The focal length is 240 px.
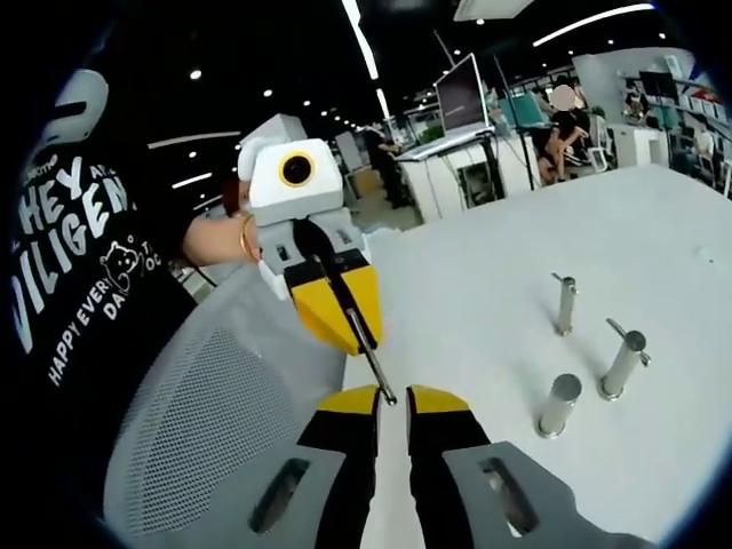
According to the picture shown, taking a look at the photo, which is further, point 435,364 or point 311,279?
point 435,364

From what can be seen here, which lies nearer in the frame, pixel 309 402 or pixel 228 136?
pixel 309 402

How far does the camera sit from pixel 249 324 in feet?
0.893

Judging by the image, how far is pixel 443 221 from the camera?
1.795 feet

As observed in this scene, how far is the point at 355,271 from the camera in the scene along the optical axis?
0.147m

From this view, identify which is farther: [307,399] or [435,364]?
[307,399]

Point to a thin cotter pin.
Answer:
(372, 358)

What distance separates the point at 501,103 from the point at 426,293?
184.9 cm

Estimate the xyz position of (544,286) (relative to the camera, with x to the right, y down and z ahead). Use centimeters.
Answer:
(20.4, 0.9, 25.1)

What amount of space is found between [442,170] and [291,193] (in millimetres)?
1938

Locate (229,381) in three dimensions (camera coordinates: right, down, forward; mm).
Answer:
(-166, 113, 211)

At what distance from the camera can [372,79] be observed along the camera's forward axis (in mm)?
3367

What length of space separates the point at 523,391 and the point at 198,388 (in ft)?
1.004

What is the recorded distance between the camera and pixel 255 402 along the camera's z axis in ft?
0.738

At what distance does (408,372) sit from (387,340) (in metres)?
0.062

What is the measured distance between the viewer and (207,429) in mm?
156

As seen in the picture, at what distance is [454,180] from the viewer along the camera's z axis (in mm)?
1837

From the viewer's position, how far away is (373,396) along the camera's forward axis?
96mm
